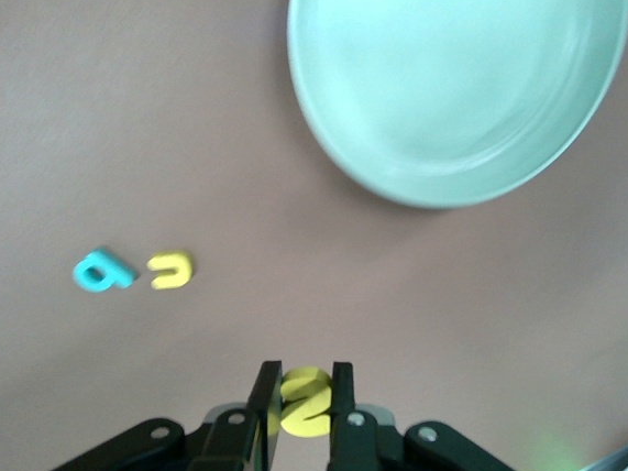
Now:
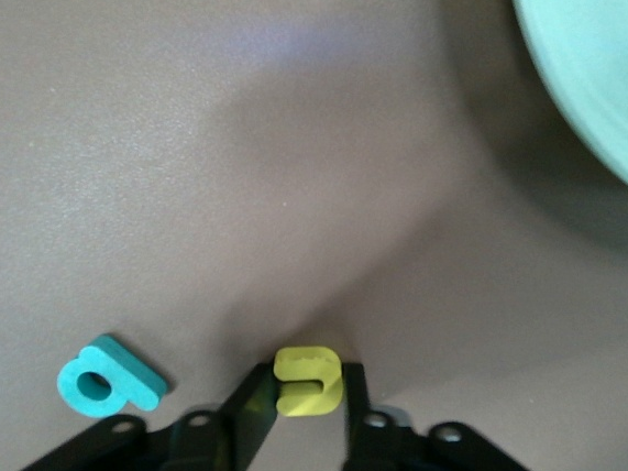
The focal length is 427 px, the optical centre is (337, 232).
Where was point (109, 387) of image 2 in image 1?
[103, 275]
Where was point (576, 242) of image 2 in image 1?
[356, 206]
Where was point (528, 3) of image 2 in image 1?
[313, 99]
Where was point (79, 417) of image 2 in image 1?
[84, 292]
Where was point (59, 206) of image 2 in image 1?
[74, 176]
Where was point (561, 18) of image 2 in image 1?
[340, 97]
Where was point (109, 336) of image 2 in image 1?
[104, 247]
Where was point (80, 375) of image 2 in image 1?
[86, 269]
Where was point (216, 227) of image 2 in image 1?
[163, 191]
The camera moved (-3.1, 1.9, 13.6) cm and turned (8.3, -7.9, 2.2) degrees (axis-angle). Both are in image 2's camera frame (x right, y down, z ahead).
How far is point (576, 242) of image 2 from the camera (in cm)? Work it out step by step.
Same point in image 1: (356, 206)
Lens distortion: small
Corrected for the turn = (356, 206) rotated by (-8.3, 7.9, -2.2) degrees = (416, 266)
Shift in x = 416 - 576 = -160 px
Pixels from centre = 416 - 337 = 79 px
Depth = (focal length * move right - pixels from centre * move ahead) / shift = (427 * (-3.1) - 79 * 13.6) / (-160) = (-1323.7 - 1074.4) / (-160) = -2398.1 / (-160) = 15.0 cm
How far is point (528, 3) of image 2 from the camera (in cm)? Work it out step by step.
Same point in image 1: (313, 99)
Lens distortion: small
Corrected for the turn = (313, 99) rotated by (-8.3, 7.9, -2.2) degrees = (368, 164)
Shift in y = 164 - 3 = 161 px
Pixels from centre = 164 - 232 = -68 px
Depth = (focal length * move down - pixels from centre * move ahead) / shift = (427 * 1.9 - (-68) * 13.6) / 161 = (811.3 - (-924.8)) / 161 = 1736.1 / 161 = 10.8 cm
